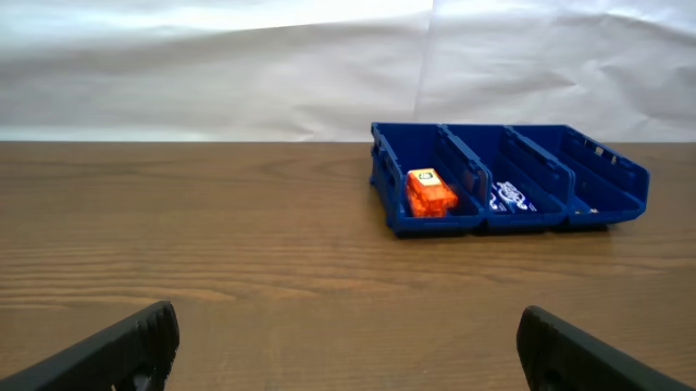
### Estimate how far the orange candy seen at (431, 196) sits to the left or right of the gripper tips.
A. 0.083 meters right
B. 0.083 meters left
A.

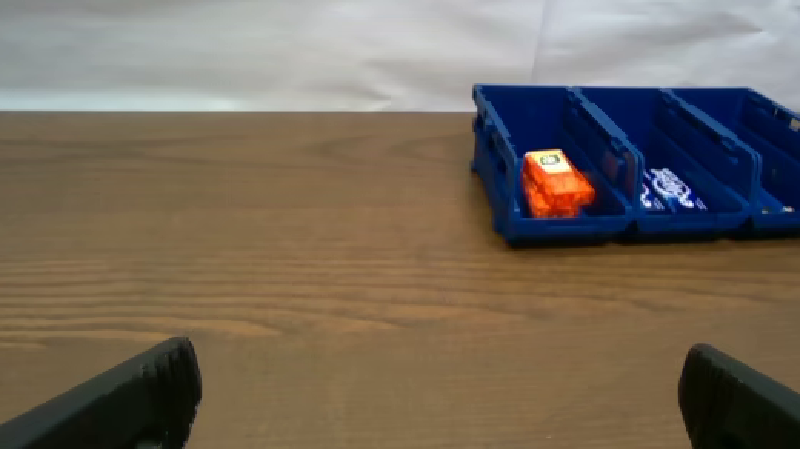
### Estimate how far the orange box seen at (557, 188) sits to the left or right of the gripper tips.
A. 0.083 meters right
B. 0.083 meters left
A.

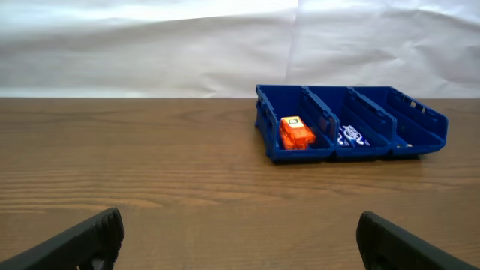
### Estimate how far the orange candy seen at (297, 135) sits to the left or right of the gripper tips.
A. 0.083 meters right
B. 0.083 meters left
A.

